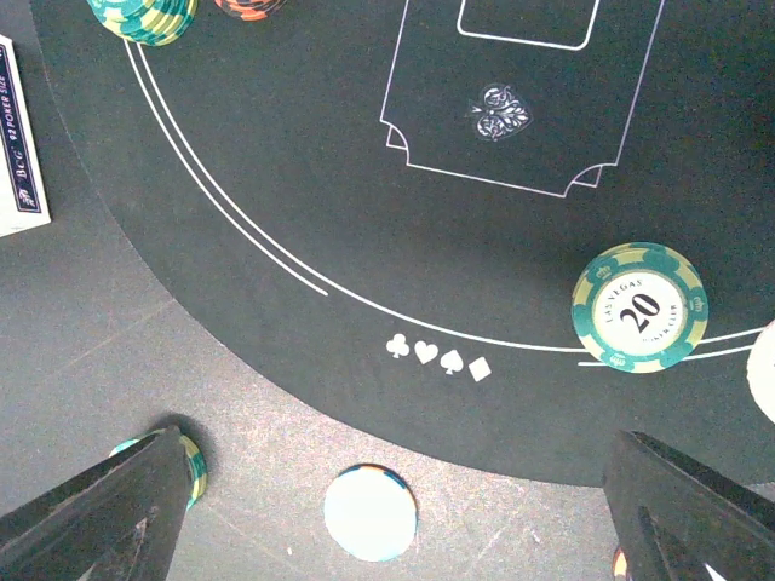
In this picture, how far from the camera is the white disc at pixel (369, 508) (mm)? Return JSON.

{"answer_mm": 195}

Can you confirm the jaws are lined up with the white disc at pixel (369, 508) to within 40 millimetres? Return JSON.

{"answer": false}

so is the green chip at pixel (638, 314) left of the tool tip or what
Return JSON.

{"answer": false}

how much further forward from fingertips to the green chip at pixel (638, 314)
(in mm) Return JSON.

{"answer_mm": 63}

